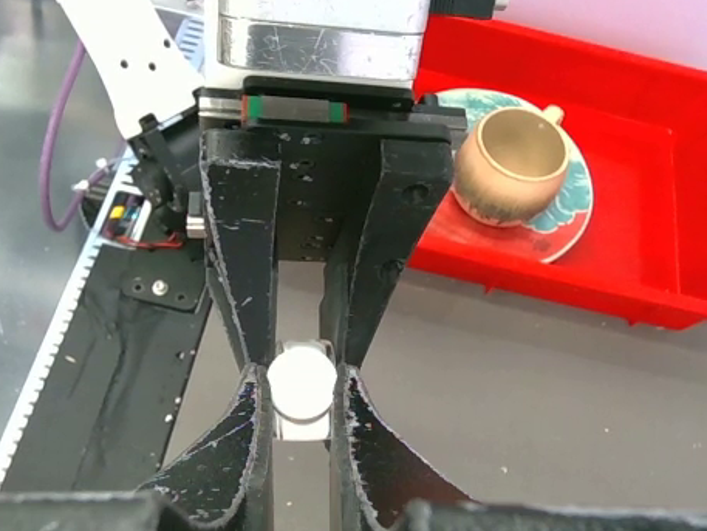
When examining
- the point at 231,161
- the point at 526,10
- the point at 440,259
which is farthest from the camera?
the point at 526,10

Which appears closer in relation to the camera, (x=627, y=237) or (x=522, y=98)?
(x=627, y=237)

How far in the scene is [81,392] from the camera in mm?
490

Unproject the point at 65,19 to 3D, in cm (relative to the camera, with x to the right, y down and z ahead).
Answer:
(-32.1, -27.4, 67.1)

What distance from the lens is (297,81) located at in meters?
0.174

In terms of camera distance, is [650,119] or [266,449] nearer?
[266,449]

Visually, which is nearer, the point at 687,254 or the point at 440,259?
the point at 440,259

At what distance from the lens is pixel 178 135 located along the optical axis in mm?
455

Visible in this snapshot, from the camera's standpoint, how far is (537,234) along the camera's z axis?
611 mm

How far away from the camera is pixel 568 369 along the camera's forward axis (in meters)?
0.573

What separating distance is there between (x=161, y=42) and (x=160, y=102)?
0.042 metres

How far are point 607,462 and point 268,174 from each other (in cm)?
49.1

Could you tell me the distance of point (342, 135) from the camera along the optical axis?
0.172 meters

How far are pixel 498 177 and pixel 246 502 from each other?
497 mm

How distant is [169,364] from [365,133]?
1.311 ft

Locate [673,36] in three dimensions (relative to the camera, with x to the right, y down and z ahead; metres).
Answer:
(0.343, -0.245, 0.676)

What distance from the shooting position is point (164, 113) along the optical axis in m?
0.448

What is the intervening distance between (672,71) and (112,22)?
0.562 meters

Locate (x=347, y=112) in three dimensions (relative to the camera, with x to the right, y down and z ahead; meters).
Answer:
(-0.002, -0.044, 0.180)

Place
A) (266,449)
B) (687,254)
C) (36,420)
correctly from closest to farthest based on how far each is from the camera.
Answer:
(266,449) → (36,420) → (687,254)

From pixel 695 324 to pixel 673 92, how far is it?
0.268 metres

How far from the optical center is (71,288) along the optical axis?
1.746 feet

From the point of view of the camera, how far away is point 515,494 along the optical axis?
0.513 m
